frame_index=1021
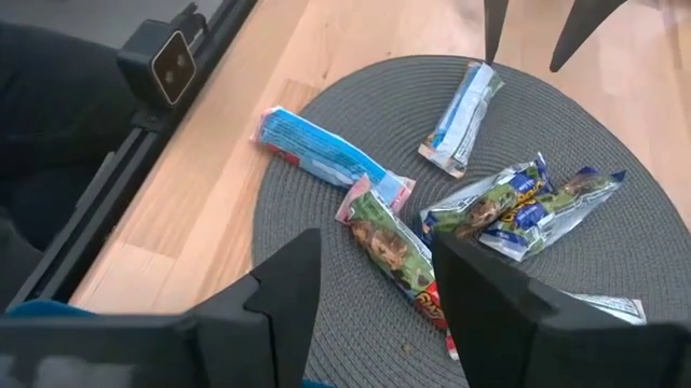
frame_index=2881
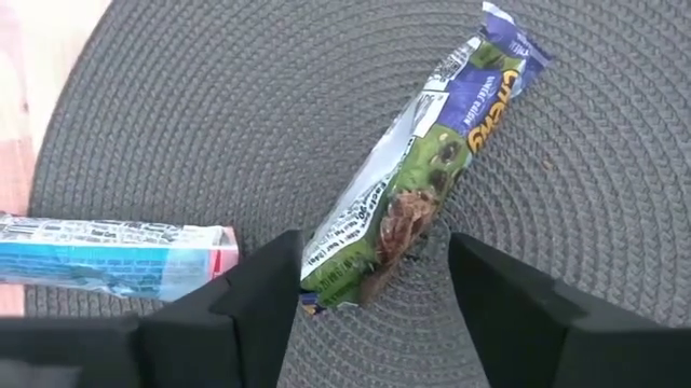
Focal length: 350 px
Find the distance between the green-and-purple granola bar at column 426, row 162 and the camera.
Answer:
Approx. 12 cm
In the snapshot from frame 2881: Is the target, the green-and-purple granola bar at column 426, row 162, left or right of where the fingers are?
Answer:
Right
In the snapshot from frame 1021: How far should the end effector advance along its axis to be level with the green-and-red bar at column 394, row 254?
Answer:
Approx. 11 cm
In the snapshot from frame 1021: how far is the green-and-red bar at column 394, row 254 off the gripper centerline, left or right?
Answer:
Right by 2 cm
